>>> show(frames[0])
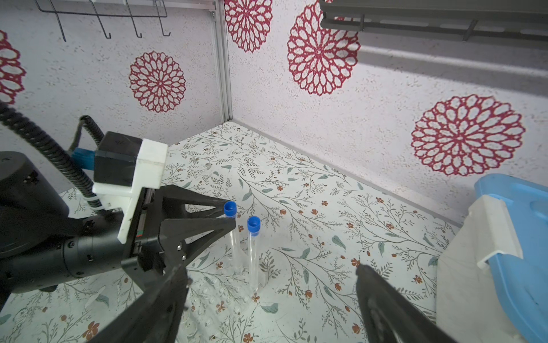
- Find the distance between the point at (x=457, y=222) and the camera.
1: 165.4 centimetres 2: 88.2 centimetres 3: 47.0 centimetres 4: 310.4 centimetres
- 3
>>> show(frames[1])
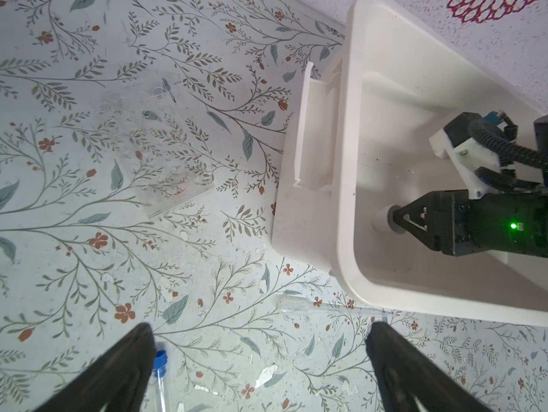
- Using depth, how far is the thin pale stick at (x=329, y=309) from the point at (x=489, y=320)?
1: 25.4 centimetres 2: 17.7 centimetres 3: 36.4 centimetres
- 2
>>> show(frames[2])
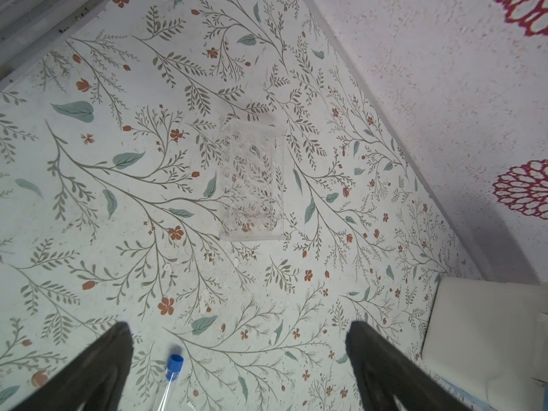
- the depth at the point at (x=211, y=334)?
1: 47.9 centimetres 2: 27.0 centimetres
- 2
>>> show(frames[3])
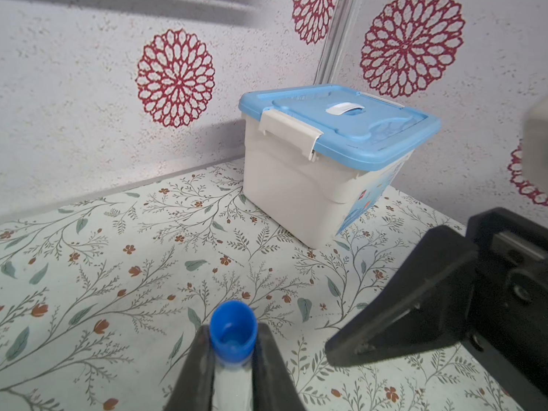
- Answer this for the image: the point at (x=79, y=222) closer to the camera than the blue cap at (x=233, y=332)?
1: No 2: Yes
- 1
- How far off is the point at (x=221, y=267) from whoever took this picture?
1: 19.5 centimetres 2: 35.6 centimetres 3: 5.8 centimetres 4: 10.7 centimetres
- 2
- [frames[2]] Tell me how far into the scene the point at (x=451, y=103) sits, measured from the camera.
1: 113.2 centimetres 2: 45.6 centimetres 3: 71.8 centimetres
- 2
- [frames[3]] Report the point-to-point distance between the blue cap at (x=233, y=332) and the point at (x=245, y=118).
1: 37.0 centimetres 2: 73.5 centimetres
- 1
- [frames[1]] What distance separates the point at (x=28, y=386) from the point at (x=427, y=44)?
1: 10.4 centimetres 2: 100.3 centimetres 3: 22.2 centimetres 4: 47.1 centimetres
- 4
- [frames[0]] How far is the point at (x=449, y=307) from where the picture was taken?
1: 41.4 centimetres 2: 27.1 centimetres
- 2
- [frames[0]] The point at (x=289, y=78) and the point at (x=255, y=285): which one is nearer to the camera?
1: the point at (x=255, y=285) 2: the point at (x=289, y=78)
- 1
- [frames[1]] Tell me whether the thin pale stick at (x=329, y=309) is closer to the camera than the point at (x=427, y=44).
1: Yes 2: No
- 2
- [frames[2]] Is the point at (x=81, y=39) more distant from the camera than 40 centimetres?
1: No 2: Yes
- 1
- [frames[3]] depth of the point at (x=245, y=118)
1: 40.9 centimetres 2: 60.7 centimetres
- 1
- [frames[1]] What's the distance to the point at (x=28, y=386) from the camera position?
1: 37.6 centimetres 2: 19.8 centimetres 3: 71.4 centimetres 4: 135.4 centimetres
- 2
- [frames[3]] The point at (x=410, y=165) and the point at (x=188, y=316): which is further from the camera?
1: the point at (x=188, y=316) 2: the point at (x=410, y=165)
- 2
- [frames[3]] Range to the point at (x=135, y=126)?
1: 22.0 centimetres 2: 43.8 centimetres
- 2
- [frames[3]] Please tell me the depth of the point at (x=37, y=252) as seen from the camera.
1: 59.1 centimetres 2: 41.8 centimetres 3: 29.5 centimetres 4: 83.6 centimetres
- 3
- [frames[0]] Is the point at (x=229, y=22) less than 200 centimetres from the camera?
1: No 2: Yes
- 2
